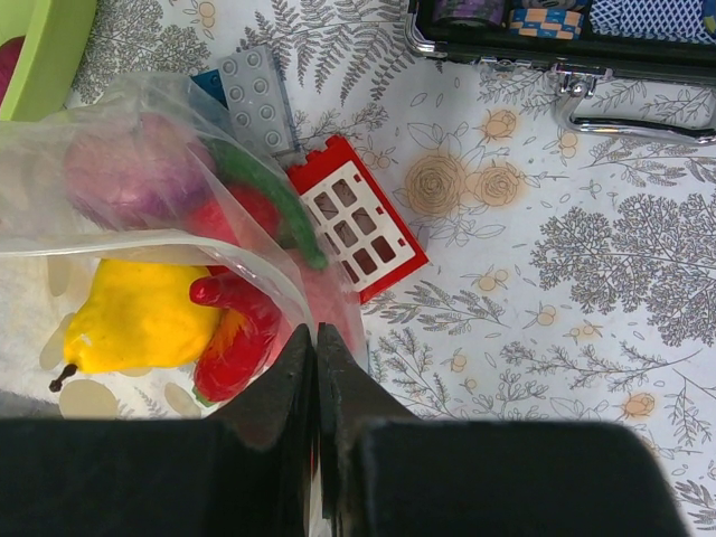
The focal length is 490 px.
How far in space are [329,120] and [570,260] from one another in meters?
0.188

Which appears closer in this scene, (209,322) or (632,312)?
(209,322)

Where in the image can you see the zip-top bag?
(9, 168)

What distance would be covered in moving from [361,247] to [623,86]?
19.2 cm

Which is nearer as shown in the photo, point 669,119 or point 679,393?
point 669,119

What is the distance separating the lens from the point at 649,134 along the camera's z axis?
0.309m

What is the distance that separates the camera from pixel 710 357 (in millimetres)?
345

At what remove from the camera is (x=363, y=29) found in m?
0.318

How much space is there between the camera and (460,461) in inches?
1.27

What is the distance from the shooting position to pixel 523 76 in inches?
12.50

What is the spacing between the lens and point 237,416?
77 millimetres

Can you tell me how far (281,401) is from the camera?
3.34 inches

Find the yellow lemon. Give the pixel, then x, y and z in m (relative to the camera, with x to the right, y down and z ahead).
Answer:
[137,317], at (-0.106, 0.023, 0.223)

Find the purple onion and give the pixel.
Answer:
(131, 168)

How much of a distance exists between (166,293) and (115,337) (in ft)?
0.103

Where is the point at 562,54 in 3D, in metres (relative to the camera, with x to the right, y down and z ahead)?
(0.113, -0.119, 0.279)

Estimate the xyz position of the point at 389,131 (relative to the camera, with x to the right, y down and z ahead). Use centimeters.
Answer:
(2.1, -9.2, 32.9)

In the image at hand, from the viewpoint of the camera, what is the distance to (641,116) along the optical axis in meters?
0.318

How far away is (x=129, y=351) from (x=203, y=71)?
8.21 inches

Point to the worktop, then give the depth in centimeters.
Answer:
(568, 281), 34.1 centimeters
